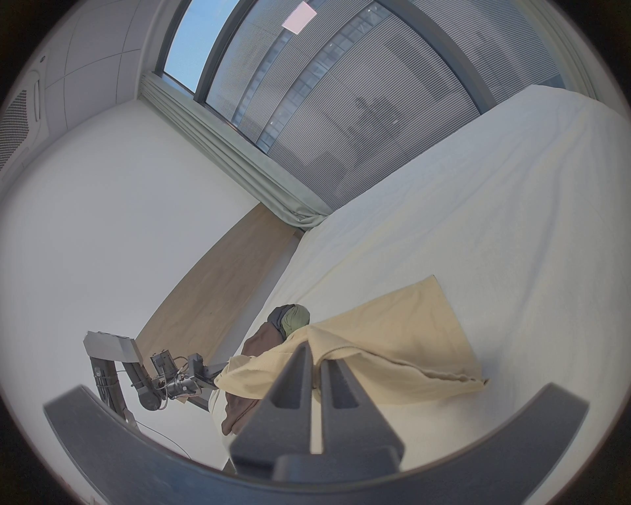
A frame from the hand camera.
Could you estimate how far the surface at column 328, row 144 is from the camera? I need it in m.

approximately 1.068 metres

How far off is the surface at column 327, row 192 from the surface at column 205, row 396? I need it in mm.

approximately 1580 millimetres

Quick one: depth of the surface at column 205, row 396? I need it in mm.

approximately 654 millimetres

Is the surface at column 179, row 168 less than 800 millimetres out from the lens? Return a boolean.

false

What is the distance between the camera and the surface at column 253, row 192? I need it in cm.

approximately 129.1 centimetres

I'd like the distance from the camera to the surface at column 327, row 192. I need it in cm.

approximately 131.6 centimetres

